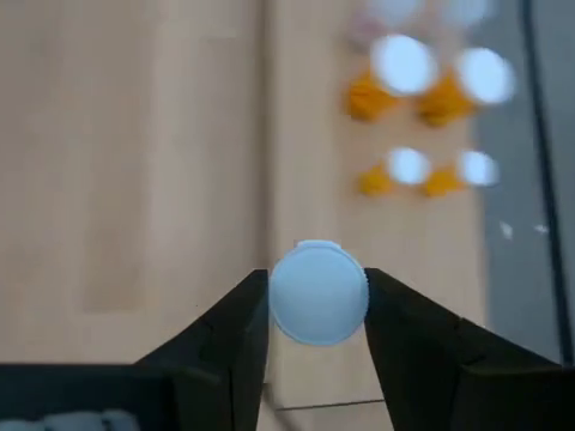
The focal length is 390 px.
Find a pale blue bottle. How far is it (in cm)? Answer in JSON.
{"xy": [319, 293], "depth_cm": 9.8}
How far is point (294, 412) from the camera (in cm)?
29.1
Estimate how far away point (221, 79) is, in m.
0.36
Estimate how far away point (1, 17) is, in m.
0.32
